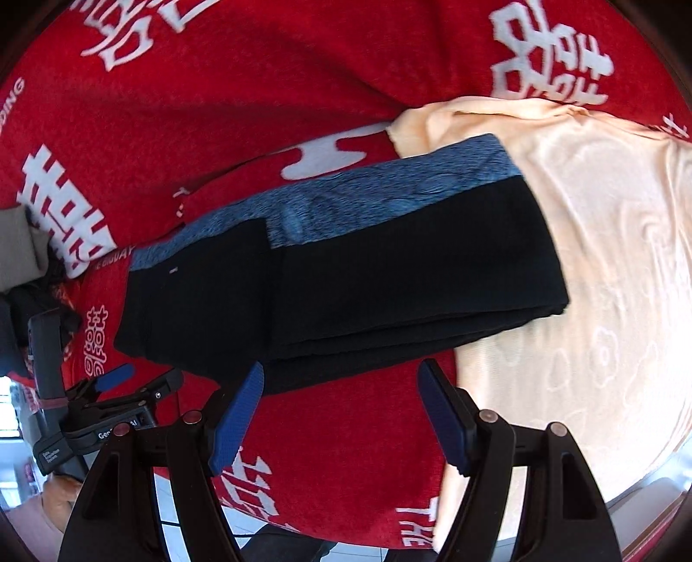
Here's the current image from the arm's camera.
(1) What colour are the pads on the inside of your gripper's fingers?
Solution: The pads on the fingers are blue.
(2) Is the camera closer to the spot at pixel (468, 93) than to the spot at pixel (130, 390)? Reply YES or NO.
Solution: YES
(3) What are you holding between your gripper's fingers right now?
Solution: Nothing
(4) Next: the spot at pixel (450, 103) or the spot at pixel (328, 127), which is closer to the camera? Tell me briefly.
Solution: Going with the spot at pixel (450, 103).
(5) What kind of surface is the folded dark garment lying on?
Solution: It is lying on a red cloth with white characters printed on it, partly over a pale garment.
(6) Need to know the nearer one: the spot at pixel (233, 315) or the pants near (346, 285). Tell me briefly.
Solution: The closer one is the pants near (346, 285).
